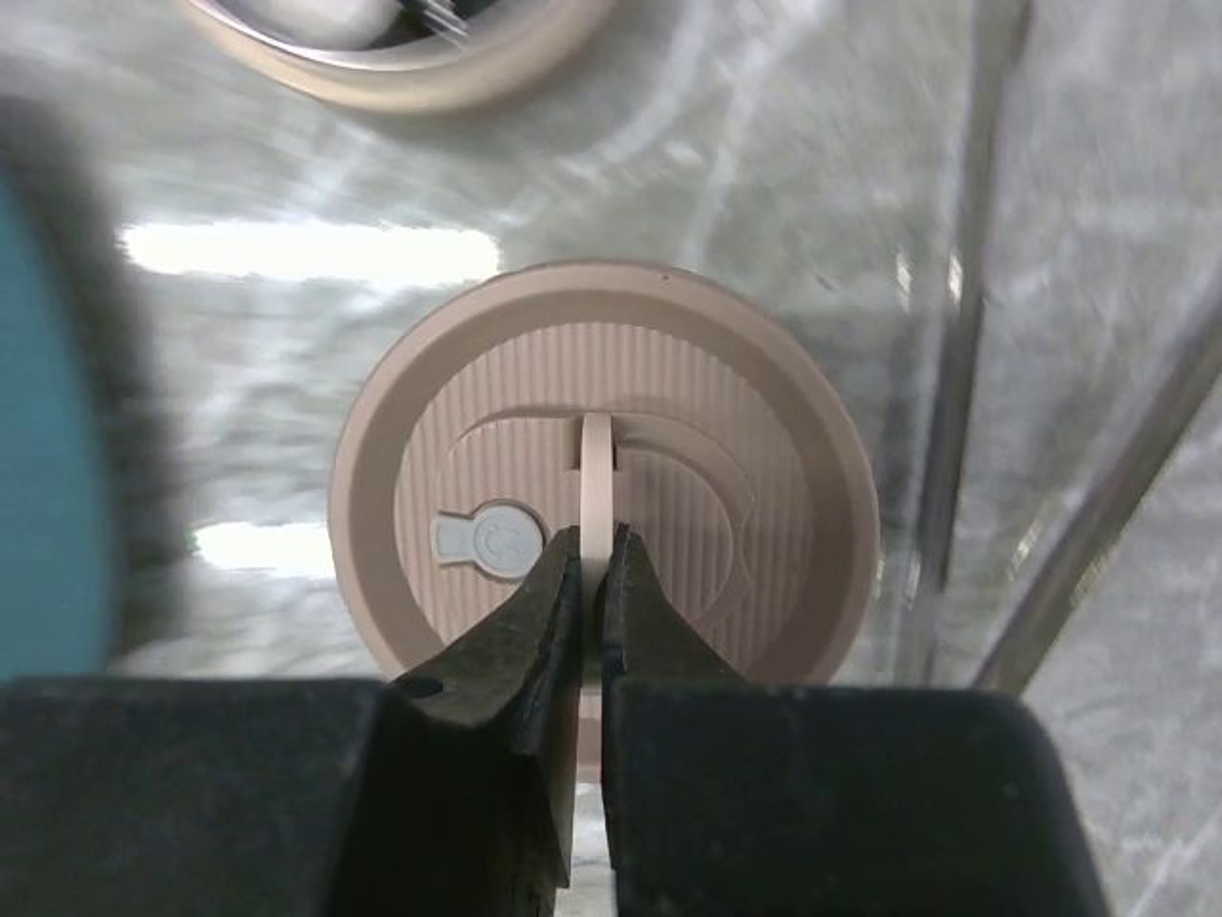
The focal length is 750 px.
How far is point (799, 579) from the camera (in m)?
0.158
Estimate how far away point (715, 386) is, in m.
0.152
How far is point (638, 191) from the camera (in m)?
0.209
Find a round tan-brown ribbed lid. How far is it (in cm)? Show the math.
Location: (745, 486)
Edge pixels: (335, 466), (869, 474)
Size in pixels = √((869 − 335)² + (474 − 466)²) = 534 px
Real size ≈ 11.0 cm
Depth = focal length × real size ÷ size in pixels = 750 × 11.0 ÷ 534 = 15.4 cm
